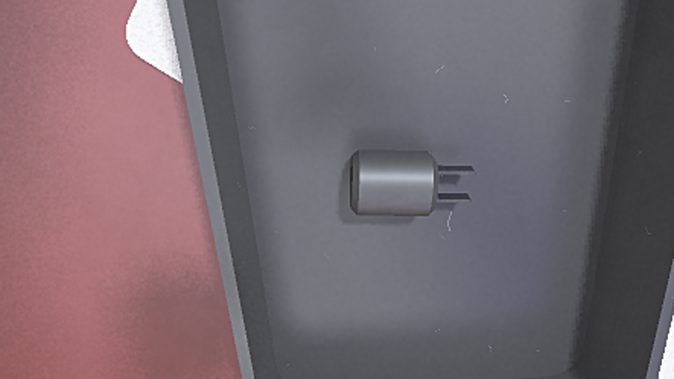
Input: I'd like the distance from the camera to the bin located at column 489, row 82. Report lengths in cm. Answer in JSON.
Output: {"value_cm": 21.3}
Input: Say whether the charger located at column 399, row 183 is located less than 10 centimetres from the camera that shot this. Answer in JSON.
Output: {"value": false}
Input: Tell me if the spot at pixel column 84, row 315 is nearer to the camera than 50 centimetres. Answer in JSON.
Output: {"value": true}
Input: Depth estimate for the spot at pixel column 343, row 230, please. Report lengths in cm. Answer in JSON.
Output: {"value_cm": 24.0}
